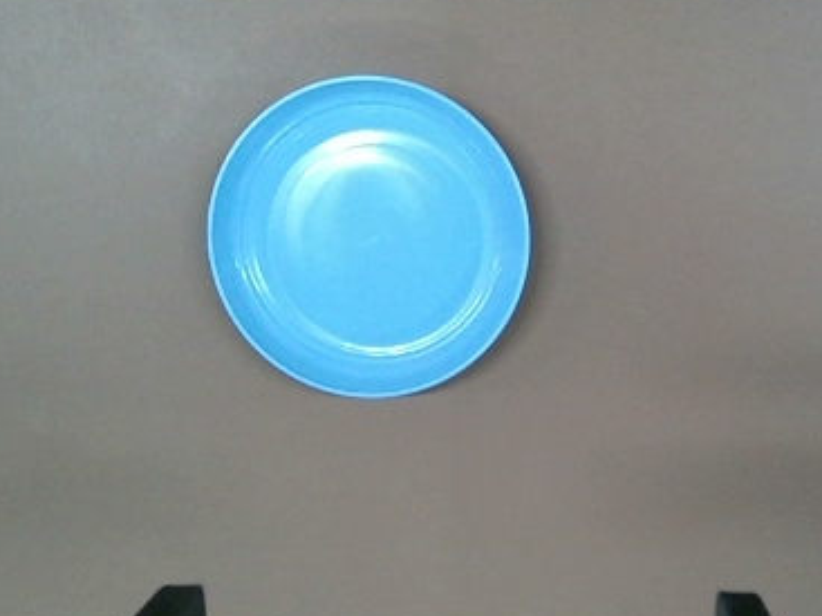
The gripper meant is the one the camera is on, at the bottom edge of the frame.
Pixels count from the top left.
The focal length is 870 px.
Question: Where is the plate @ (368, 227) left-right relative to the gripper fingers, and how far? A rough figure will do. Answer in a sentence.
Answer: The sideways correction needed to align the end effector with the plate is 0.08 m left.

Question: Moving forward 0.22 m along where it's aimed, does the hand stay short of the plate? Return a boolean.
Answer: true

Question: What's the gripper-frame vertical offset between the gripper's line and the plate? A rough figure will do. Answer in a sentence.
Answer: Relative to where the jaws point in the wrist view, the plate is 0.06 m up.

